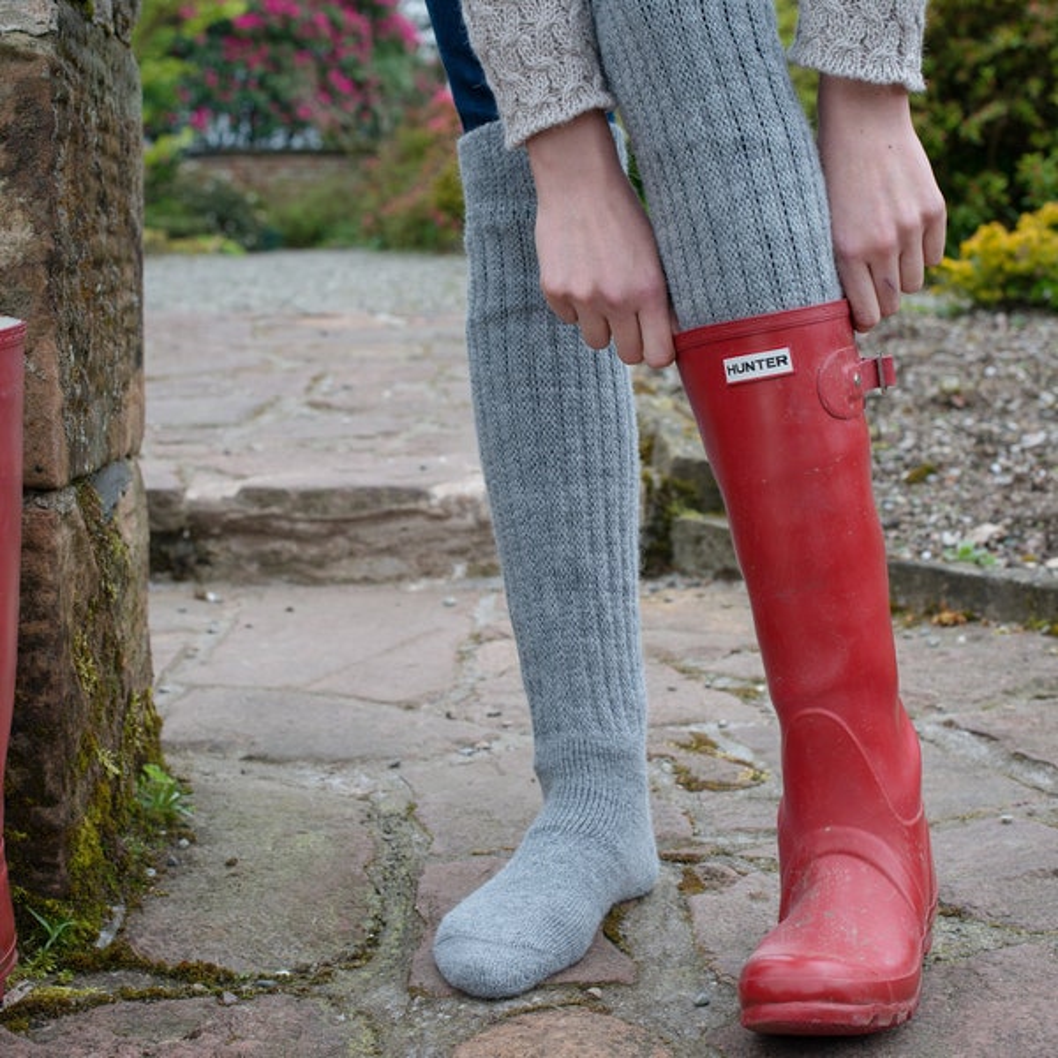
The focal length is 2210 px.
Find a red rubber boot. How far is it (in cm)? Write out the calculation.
Pixel: (820, 667)
Edge pixels: (778, 312), (863, 1032)
Size in pixels = sqrt((863 - 778)^2 + (1032 - 312)^2) = 725 px
Real size ≈ 39.8 cm
Distance = focal length * real size / size in pixels = 2210 * 39.8 / 725 = 121.3 cm
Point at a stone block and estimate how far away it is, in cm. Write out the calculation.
Pixel: (81, 685)
Edge pixels: (64, 896), (96, 476)
Size in pixels = sqrt((96 - 64)^2 + (896 - 476)^2) = 421 px
Real size ≈ 25.4 cm
Distance = focal length * real size / size in pixels = 2210 * 25.4 / 421 = 133.3 cm
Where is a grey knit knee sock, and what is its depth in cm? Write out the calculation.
Pixel: (554, 598)
Edge pixels: (498, 126), (568, 965)
Size in pixels = sqrt((568 - 498)^2 + (965 - 126)^2) = 842 px
Real size ≈ 52.1 cm
Distance = focal length * real size / size in pixels = 2210 * 52.1 / 842 = 136.7 cm
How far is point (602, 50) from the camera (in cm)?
121.6
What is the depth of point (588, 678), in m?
1.375
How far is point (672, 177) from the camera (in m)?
1.203
